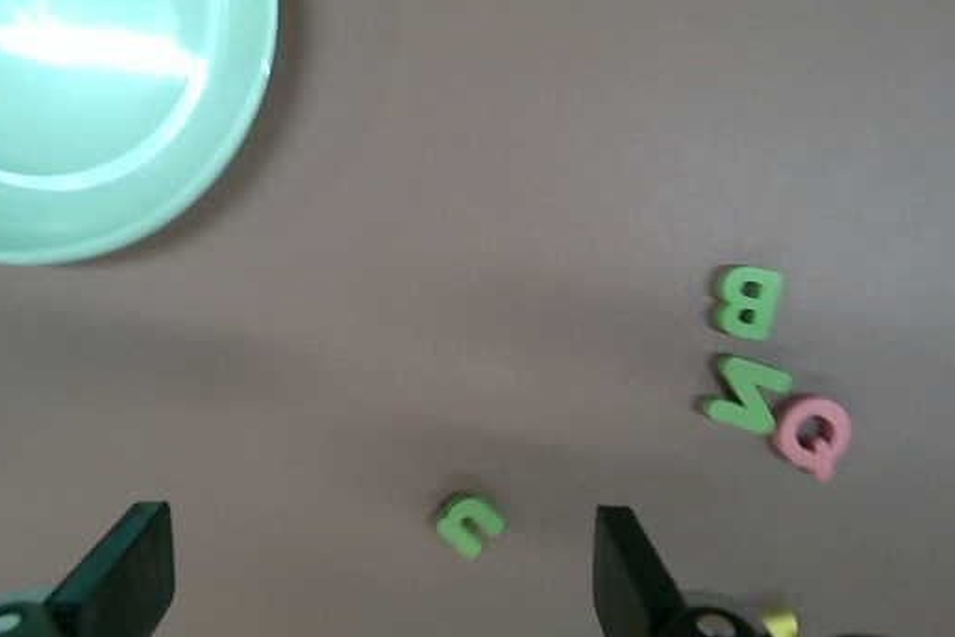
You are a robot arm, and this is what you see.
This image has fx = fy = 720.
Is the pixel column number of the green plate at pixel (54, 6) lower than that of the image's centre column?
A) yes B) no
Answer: A
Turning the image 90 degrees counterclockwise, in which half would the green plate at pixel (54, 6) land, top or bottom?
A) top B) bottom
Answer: B
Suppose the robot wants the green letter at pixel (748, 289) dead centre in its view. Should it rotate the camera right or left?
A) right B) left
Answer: A
